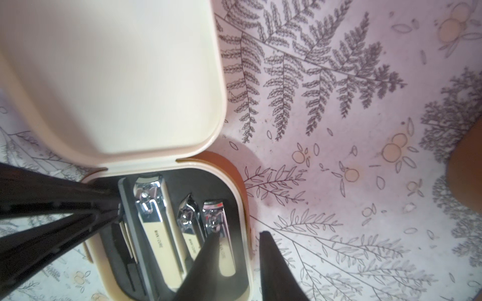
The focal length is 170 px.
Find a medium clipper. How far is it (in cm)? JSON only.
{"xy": [153, 203], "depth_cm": 9.1}
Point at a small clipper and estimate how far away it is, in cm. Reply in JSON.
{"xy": [213, 208], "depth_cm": 9.2}
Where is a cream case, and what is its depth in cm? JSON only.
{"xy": [113, 80], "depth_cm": 7.9}
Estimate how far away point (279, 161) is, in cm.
10.6
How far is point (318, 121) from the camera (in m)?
0.099
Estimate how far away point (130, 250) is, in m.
0.111
